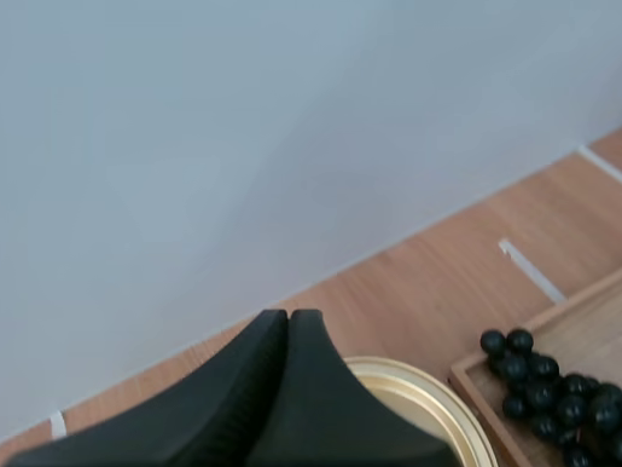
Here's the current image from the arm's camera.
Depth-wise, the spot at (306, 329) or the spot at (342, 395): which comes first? the spot at (342, 395)
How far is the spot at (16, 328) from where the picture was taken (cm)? 36.2 cm
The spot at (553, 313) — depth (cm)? 38.6 cm
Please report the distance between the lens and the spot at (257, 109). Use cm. 31.7 cm
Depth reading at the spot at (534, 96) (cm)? 43.2 cm
